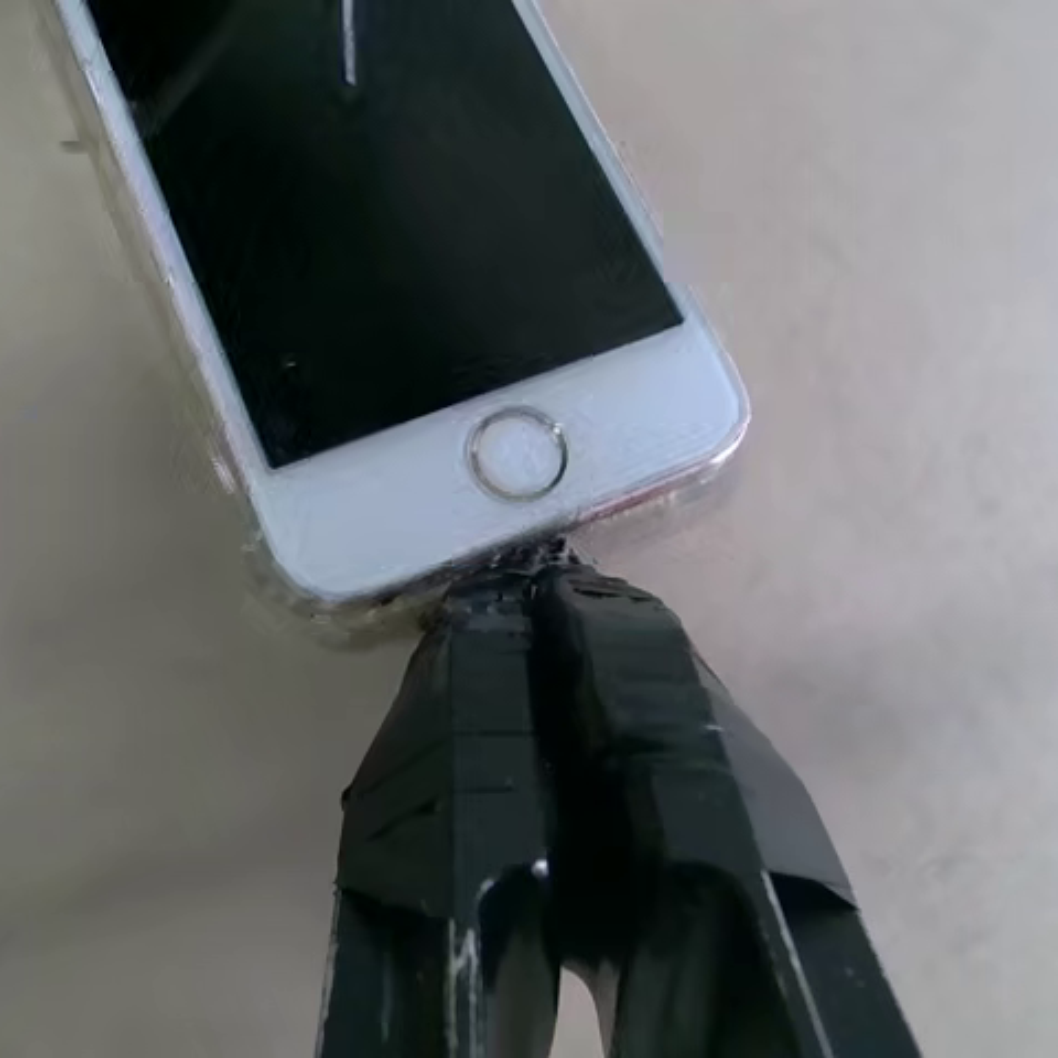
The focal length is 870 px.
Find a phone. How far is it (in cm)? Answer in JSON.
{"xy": [448, 353], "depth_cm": 10.0}
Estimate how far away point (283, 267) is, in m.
0.100
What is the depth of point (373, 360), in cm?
9.8
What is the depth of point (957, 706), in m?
0.110
